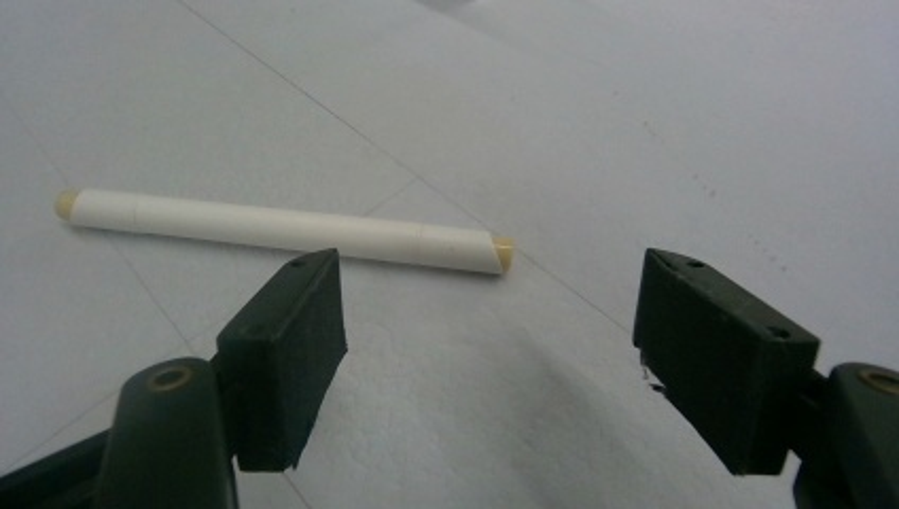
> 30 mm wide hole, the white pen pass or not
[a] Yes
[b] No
a
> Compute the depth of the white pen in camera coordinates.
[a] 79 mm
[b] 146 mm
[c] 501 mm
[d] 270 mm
b
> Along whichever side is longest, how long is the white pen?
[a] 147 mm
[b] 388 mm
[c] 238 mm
a
